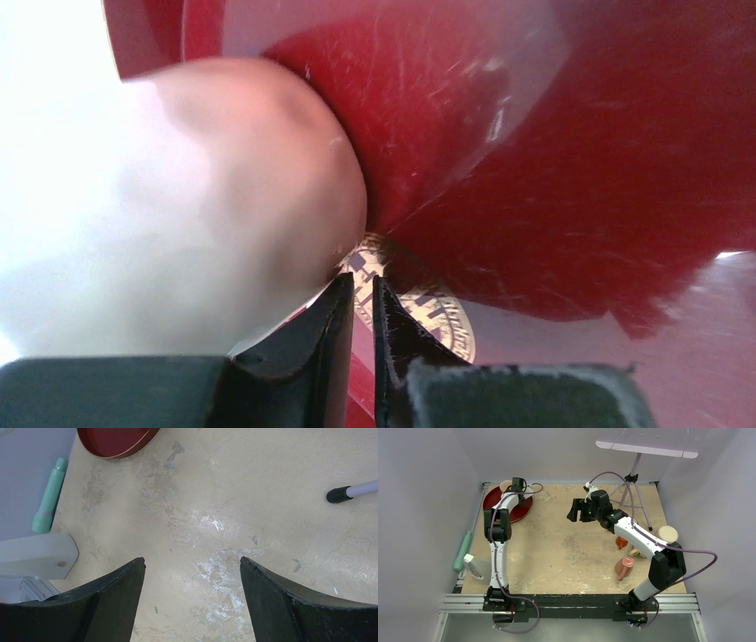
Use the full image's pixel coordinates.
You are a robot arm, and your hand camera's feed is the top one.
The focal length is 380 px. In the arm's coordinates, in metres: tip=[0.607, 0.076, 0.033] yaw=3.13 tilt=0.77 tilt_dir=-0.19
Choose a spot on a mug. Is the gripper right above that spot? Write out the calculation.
Mug: pixel (178, 204)
Where the gripper would land: (373, 272)
Error right in the image ≈ -0.012 m
Error up in the image ≈ 0.059 m
Image right, in the arm's axes = (cos(yaw), sin(yaw)) = (cos(3.13), sin(3.13)) = (-1.000, 0.012)
Image up, in the arm's axes = (-sin(yaw), cos(yaw)) = (-0.012, -1.000)
Move = error right × image right + error up × image up = -0.012 × (-1.000, 0.012) + 0.059 × (-0.012, -1.000) = (0.011, -0.059) m
Target = tip + move = (0.607, 0.076) + (0.011, -0.059) = (0.618, 0.017) m
Distance to move = √(0.011² + (-0.059)²) = 0.060 m
Lined up (within 0.02 m)? 0.060 ≥ 0.02, so no
